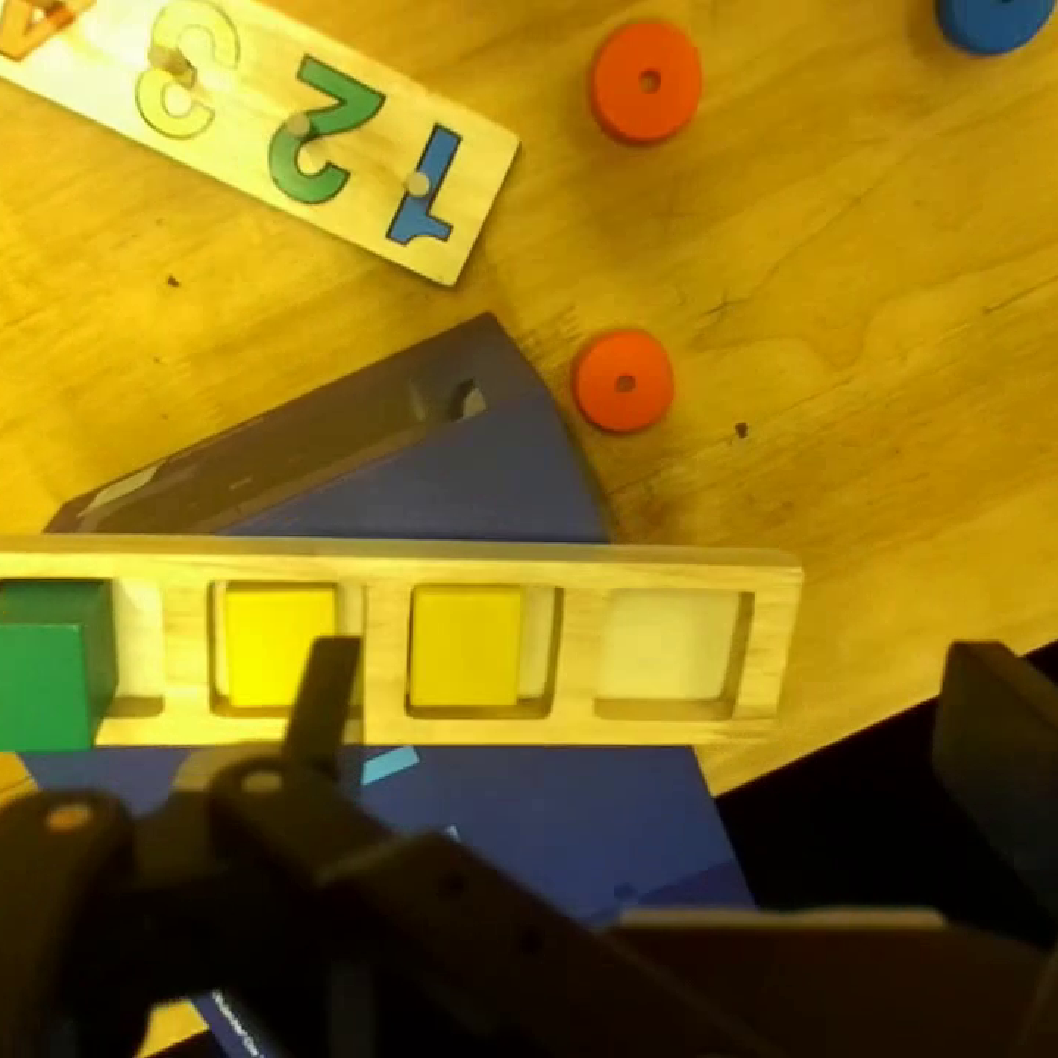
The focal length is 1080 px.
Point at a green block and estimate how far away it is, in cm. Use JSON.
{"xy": [47, 629], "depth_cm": 24.4}
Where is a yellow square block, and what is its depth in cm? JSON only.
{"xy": [466, 614], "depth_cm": 27.8}
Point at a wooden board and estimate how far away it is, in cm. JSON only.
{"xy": [210, 78], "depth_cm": 33.4}
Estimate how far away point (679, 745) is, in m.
0.31
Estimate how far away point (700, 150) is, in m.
0.37
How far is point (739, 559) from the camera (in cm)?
27.9
